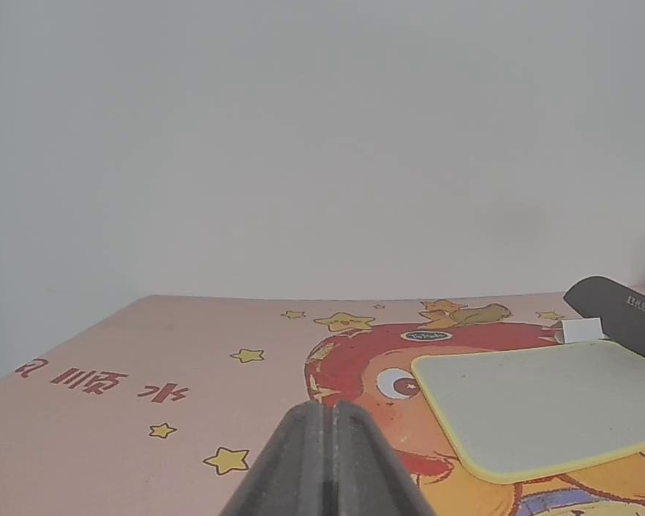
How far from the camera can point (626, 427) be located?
23.7 cm

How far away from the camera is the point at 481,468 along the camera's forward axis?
224mm

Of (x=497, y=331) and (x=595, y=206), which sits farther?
(x=595, y=206)

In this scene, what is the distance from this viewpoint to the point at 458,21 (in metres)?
0.593

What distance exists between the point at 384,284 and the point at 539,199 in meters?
0.323

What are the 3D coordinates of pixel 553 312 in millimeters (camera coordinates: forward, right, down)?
(546, 354, 90)

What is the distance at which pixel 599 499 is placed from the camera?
0.179 meters

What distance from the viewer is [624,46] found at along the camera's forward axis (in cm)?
60.0

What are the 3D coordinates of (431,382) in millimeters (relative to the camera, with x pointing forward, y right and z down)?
(346, 100, 116)

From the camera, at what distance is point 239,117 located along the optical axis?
611mm

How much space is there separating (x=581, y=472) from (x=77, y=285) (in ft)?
2.497

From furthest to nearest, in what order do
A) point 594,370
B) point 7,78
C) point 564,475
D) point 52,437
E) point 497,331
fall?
1. point 7,78
2. point 497,331
3. point 594,370
4. point 52,437
5. point 564,475

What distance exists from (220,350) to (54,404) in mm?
187

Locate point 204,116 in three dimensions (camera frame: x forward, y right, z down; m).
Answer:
(0.608, -0.200, -0.238)

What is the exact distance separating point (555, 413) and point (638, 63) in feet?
2.559

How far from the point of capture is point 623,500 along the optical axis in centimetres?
17.3

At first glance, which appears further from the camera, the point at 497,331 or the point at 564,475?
the point at 497,331

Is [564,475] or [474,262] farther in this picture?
[474,262]

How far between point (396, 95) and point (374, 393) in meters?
0.487

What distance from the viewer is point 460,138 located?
62.4 cm

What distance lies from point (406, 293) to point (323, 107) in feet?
1.135

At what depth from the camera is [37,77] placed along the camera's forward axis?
22.99 inches

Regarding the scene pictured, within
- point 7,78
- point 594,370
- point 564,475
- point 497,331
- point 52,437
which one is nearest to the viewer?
point 564,475
